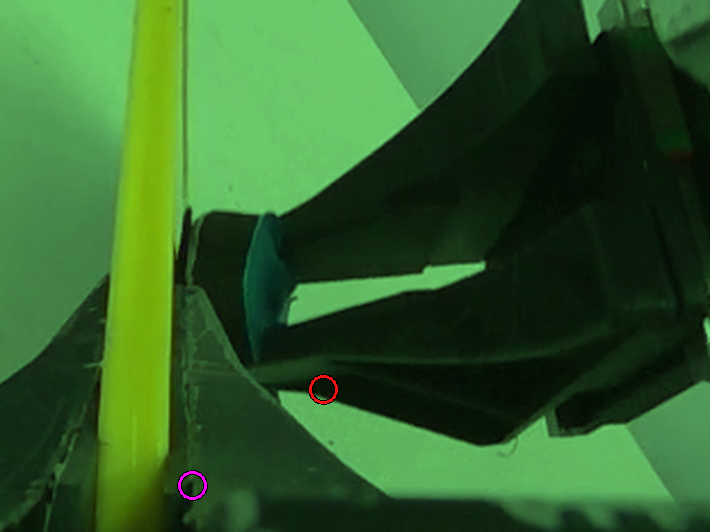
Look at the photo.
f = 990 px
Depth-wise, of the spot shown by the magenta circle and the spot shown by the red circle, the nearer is the spot shown by the magenta circle.
